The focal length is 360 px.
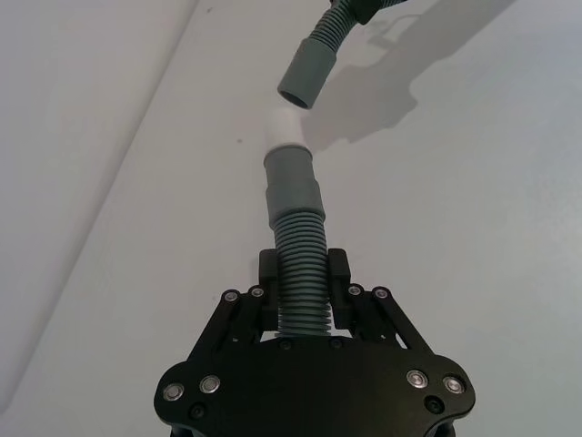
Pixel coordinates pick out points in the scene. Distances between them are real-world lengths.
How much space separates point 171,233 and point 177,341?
0.295 feet

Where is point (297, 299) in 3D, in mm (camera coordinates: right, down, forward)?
(3, 32, 144)

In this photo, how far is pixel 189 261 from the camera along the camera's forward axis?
0.270m

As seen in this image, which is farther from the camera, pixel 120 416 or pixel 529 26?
pixel 529 26

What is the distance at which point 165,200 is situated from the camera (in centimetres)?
31.1

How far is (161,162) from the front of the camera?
0.339 meters

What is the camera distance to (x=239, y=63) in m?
0.407

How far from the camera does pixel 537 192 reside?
24.1 cm

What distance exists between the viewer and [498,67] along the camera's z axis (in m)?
0.316

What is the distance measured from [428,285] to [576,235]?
0.096 meters

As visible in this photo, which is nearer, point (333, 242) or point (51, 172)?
point (333, 242)

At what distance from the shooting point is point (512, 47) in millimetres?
327

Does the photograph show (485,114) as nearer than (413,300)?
No

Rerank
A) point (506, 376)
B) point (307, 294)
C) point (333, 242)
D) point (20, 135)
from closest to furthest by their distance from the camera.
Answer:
point (307, 294), point (506, 376), point (333, 242), point (20, 135)

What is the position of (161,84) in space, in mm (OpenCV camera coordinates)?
(-151, -159, 418)

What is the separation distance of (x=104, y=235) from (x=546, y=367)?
0.322m

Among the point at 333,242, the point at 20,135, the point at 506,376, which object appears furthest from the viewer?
the point at 20,135

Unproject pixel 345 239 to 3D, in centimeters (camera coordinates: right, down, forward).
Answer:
(3.9, 1.4, 25.2)

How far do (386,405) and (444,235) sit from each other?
178mm

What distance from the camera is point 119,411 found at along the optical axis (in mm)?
219

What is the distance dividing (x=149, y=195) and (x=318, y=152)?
154mm

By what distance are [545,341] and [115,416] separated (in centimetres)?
25.3

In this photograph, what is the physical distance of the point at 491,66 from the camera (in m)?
0.319
